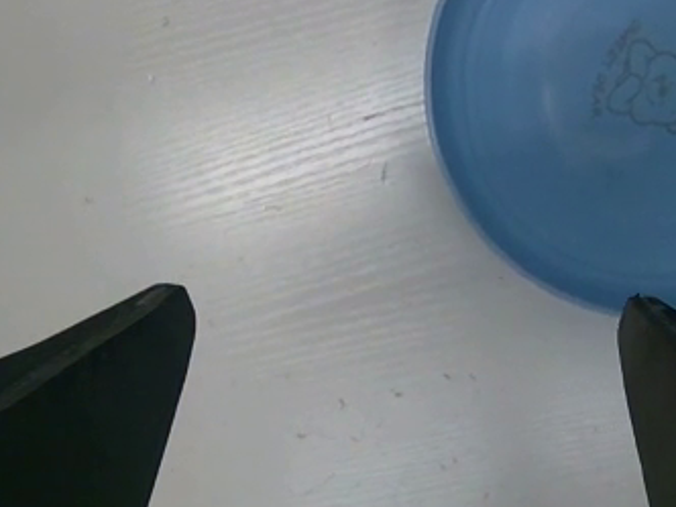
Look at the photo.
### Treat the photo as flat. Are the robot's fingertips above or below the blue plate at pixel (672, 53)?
The robot's fingertips appear below the blue plate at pixel (672, 53) in the photo.

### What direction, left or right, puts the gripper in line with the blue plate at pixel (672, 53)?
The answer is right.

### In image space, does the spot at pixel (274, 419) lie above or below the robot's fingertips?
In the picture, the spot at pixel (274, 419) is below the robot's fingertips.

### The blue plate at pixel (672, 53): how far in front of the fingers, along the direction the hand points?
That'd be 7.4 inches.

